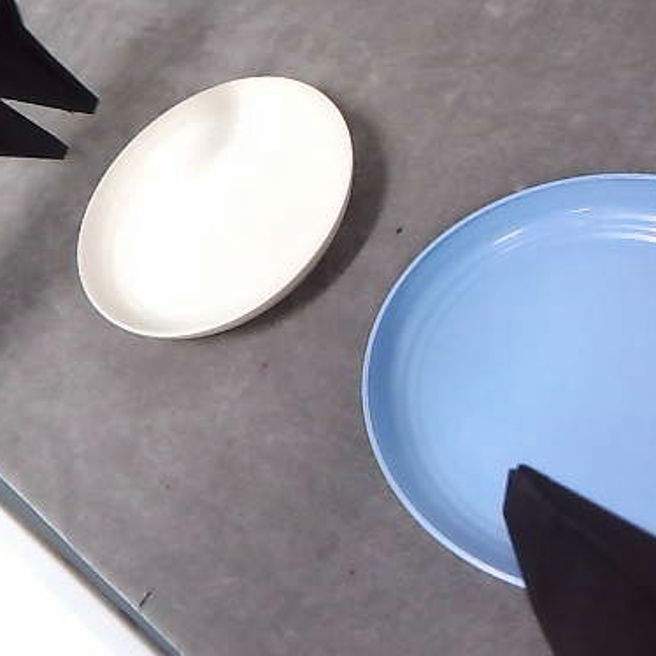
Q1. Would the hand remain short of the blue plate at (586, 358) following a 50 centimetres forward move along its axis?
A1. no

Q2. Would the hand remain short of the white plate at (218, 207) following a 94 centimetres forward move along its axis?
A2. no

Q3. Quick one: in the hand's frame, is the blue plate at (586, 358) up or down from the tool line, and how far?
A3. The TCP, moving up or down in the gripper's frame to center on the blue plate at (586, 358), needs to go 8.3 centimetres down.

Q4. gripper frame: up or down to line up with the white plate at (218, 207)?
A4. In gripper coordinates, the vertical direction toward the white plate at (218, 207) is down.

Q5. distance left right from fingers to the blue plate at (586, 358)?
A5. 16.9 centimetres to the right to line up with the blue plate at (586, 358).

